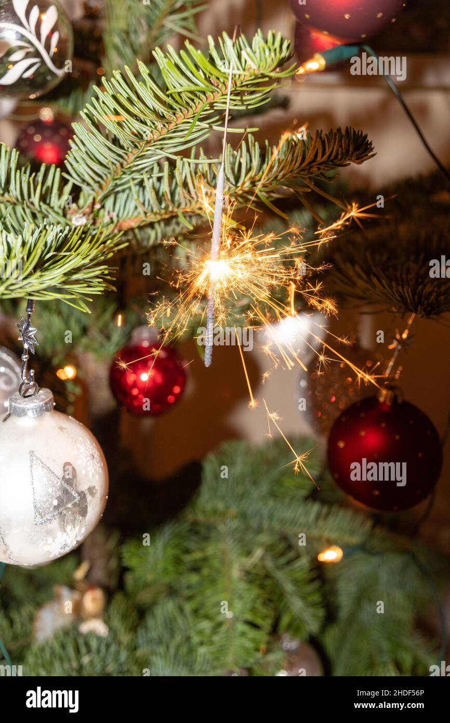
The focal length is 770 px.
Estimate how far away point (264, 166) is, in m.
0.34
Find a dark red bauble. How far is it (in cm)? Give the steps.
Pixel: (384, 446)
Edge pixels: (338, 418), (432, 489)
Span in pixels = √((432 − 338)² + (489 − 418)²) = 118 px
True span ≈ 6.3 cm
Distance from the camera = focal length × true span ÷ span in pixels = 770 × 6.3 ÷ 118 = 41.1 cm
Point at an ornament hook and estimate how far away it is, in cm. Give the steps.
Pixel: (27, 348)
Edge pixels: (27, 396), (28, 299)
Span in pixels = √((28 − 27)² + (396 − 299)²) = 97 px
True span ≈ 4.3 cm
Distance from the camera = focal length × true span ÷ span in pixels = 770 × 4.3 ÷ 97 = 34.1 cm
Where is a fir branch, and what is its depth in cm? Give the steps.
Pixel: (240, 180)
Edge pixels: (97, 217), (370, 143)
Span in pixels = √((370 − 97)² + (217 − 143)²) = 283 px
True span ≈ 12.9 cm
Distance from the camera = focal length × true span ÷ span in pixels = 770 × 12.9 ÷ 283 = 35.1 cm
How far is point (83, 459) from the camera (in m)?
0.34
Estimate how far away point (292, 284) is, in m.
0.39
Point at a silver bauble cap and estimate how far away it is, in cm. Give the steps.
Pixel: (31, 403)
Edge pixels: (9, 407), (54, 400)
Span in pixels = √((54 − 9)² + (407 − 400)²) = 46 px
True span ≈ 2.0 cm
Distance from the camera = focal length × true span ÷ span in pixels = 770 × 2.0 ÷ 46 = 33.5 cm
